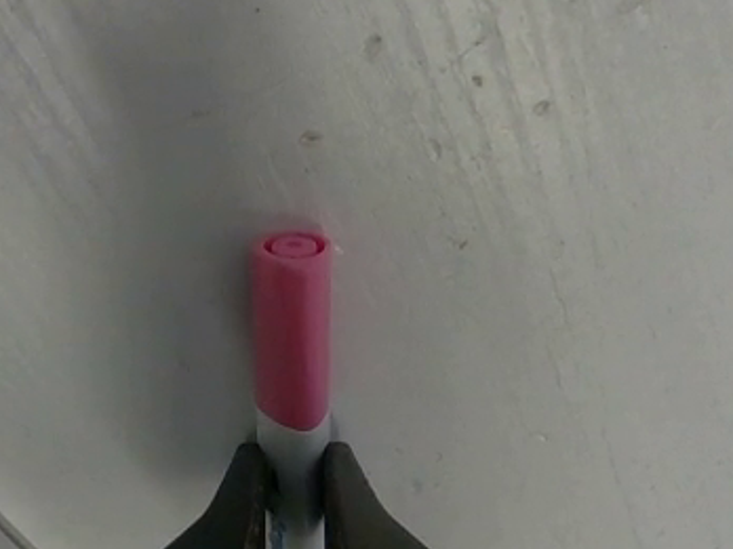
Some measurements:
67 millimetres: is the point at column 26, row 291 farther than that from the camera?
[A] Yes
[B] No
A
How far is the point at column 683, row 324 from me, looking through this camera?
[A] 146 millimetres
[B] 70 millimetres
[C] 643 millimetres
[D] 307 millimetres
A
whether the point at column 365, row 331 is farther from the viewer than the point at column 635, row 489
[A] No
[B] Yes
A
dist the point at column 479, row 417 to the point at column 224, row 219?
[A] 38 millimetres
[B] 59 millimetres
B
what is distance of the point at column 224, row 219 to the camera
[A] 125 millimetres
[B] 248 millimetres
A
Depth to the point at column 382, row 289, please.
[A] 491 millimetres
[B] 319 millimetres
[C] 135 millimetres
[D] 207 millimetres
C
